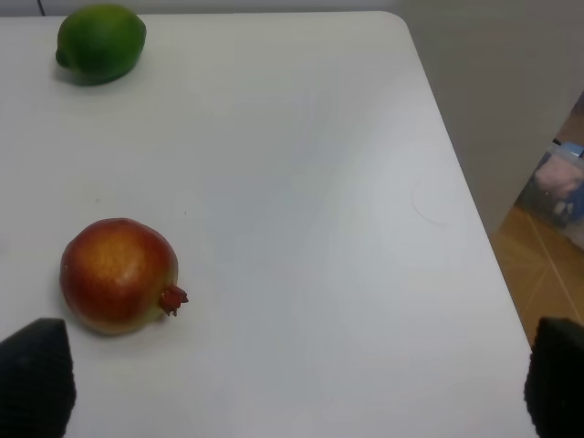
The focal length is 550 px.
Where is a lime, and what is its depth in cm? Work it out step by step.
Position in the image: (100, 41)
Edges: (57, 44), (144, 44)
Size in the image = 144 - 57 = 87 px
Actual size ≈ 7.9 cm
Distance = focal length · actual size / size in the image = 550 · 7.9 / 87 = 49.9 cm
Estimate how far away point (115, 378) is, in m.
0.361
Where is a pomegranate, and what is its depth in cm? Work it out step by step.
Position in the image: (118, 274)
Edges: (98, 221), (140, 329)
Size in the image = √((140 - 98)² + (329 - 221)²) = 116 px
Actual size ≈ 7.6 cm
Distance = focal length · actual size / size in the image = 550 · 7.6 / 116 = 36.0 cm
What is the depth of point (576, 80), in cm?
76.9
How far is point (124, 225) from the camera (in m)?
0.360
